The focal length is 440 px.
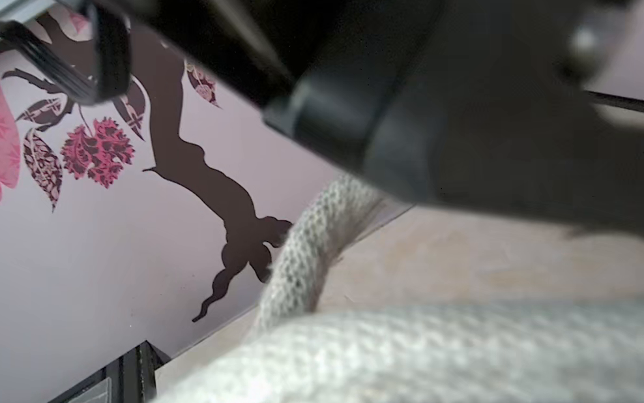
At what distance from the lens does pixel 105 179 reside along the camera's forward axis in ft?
1.719

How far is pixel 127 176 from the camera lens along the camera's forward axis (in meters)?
0.535

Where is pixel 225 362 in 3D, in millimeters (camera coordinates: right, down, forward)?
(-18, 27, 76)

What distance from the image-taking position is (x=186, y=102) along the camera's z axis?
53.7 centimetres

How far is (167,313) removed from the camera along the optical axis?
2.046 feet

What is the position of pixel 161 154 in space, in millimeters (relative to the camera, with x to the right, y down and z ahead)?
(-211, -57, 545)

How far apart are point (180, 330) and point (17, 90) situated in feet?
1.258

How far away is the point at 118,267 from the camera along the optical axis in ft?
1.867

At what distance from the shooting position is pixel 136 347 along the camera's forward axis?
2.015ft

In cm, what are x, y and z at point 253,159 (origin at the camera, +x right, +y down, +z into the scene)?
(-9.9, -5.4, 60.0)

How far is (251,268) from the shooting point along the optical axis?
0.658m

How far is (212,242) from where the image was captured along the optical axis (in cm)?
61.6

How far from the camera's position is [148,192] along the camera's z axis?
553 mm
